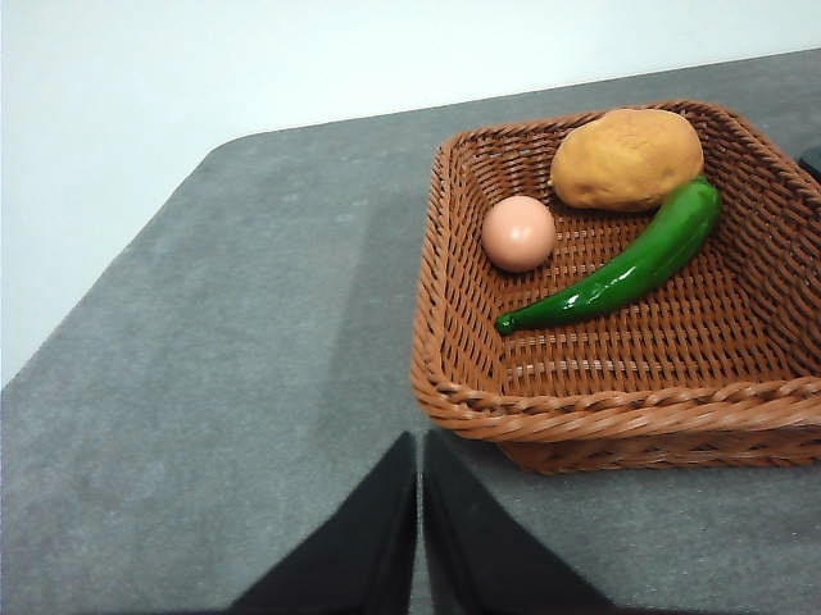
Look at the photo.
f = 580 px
the pale pinkish fruit near column 520, row 233 - width (cm): 4.0
distance camera to the green pepper near column 616, row 272 (cm): 30.2
the orange-yellow fruit near column 627, row 156 vs the wicker basket near column 603, row 413 farther: orange-yellow fruit
depth at the pale pinkish fruit near column 520, row 233 (cm): 33.0
